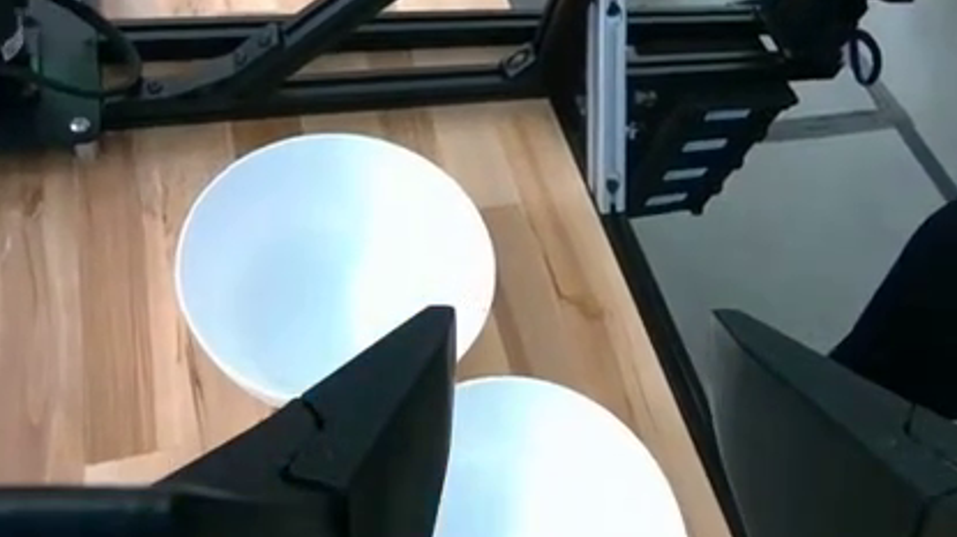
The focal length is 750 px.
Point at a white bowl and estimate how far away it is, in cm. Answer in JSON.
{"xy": [333, 240], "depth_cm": 41.7}
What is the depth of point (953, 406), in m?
0.656
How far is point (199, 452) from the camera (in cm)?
36.1
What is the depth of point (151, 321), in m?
0.389
